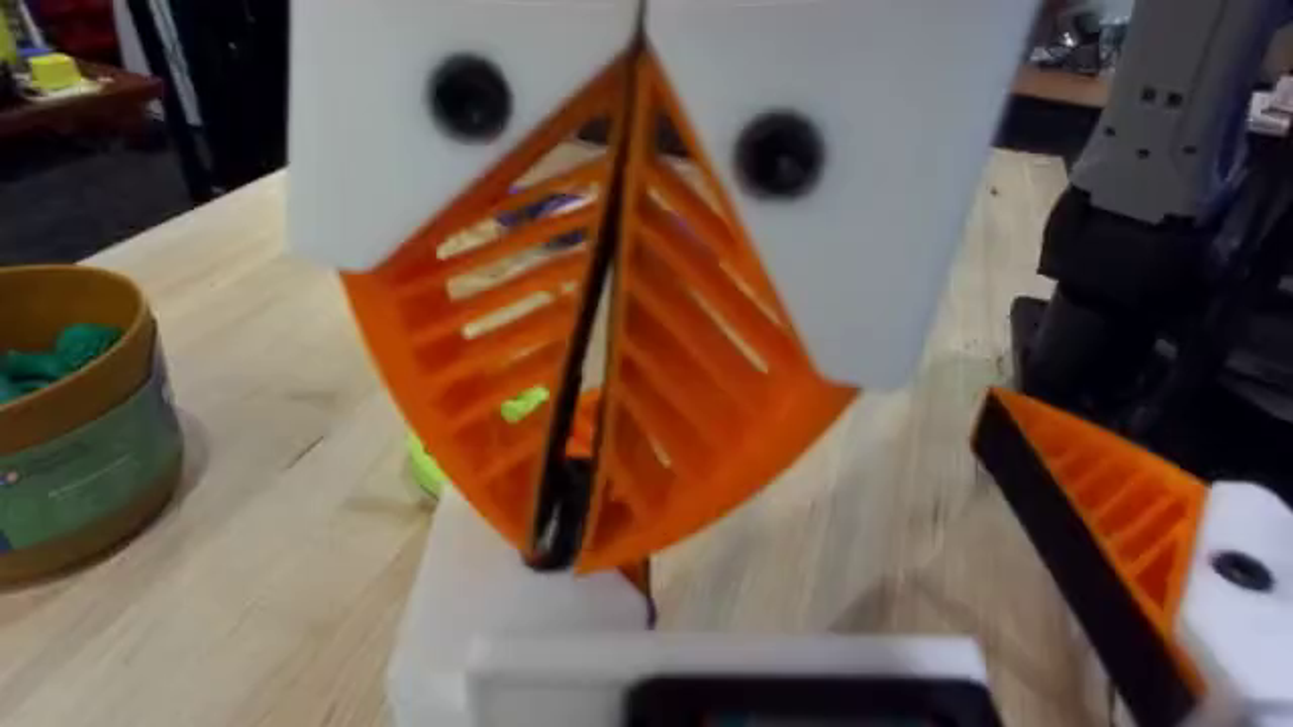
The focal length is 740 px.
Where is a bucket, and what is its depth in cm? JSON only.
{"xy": [73, 455], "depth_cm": 31.2}
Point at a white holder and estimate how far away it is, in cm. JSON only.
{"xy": [1243, 604], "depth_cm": 13.2}
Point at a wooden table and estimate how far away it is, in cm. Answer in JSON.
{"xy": [265, 586], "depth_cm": 33.8}
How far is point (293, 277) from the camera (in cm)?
57.3
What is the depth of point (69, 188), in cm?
293.4
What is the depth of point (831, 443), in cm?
43.2
